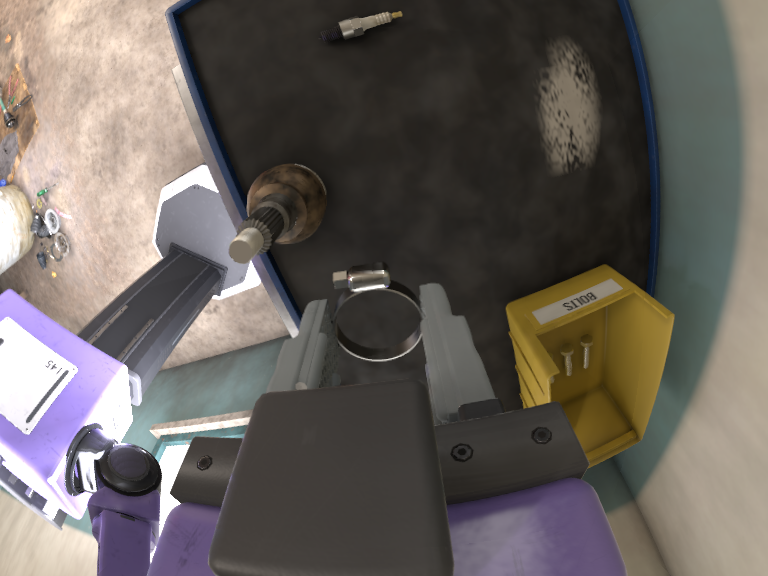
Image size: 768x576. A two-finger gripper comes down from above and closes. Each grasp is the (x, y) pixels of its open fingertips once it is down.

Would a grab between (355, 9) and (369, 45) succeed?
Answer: Yes

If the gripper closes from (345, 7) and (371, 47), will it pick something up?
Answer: Yes

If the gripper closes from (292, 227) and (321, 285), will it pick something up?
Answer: No

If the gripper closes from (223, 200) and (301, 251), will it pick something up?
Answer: Yes

